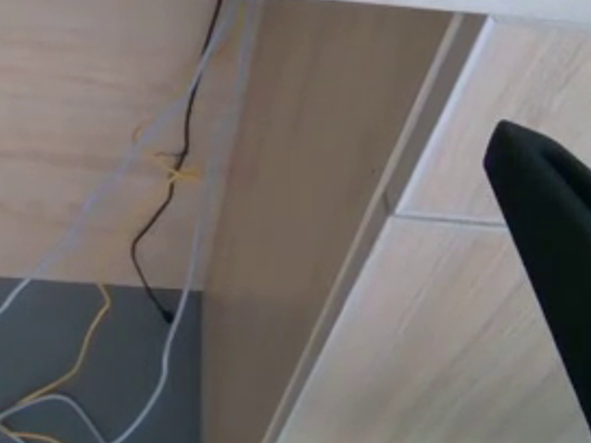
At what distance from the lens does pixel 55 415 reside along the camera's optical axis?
1106 mm

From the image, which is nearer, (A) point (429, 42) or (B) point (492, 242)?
(A) point (429, 42)

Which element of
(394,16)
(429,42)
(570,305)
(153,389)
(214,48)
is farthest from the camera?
(153,389)

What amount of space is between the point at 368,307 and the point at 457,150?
13.7 centimetres

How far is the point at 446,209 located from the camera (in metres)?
0.388

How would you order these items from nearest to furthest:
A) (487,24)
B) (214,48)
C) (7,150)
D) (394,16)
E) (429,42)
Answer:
(487,24)
(429,42)
(394,16)
(214,48)
(7,150)

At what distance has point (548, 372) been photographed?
537mm

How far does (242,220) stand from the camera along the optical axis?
0.863m

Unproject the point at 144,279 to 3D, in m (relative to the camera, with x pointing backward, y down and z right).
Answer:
(-1.251, 0.101, -0.265)

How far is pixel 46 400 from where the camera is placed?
43.92 inches

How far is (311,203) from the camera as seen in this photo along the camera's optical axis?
0.535m

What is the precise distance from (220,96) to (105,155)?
0.205 meters

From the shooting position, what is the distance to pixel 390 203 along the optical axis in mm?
388

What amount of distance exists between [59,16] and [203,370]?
23.29 inches

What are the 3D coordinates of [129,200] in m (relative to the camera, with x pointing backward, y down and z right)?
(-1.103, -0.031, -0.259)

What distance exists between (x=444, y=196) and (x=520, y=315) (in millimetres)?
134

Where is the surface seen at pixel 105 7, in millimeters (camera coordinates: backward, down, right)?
(-835, -257, -228)

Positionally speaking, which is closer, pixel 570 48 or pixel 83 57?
pixel 570 48

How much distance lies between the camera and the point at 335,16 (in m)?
0.512

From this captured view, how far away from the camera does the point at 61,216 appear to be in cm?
112.1

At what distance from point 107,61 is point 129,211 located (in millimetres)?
294

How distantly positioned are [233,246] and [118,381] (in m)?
0.378

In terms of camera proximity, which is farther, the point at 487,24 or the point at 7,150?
the point at 7,150
